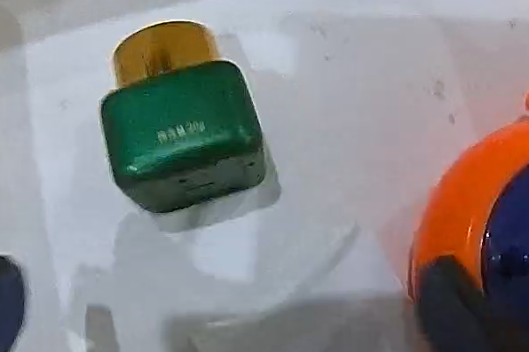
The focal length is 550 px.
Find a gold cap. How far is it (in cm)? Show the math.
Position in the image: (162, 48)
Endpoints: (112, 63), (210, 34)
Size in pixels = sqrt((210 - 112)**2 + (63 - 34)**2) = 102 px
Real size ~ 2.8 cm
Depth = focal length * real size / size in pixels = 550 * 2.8 / 102 = 15.1 cm
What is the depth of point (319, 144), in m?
0.17
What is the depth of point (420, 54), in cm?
17.1
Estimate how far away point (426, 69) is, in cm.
17.0
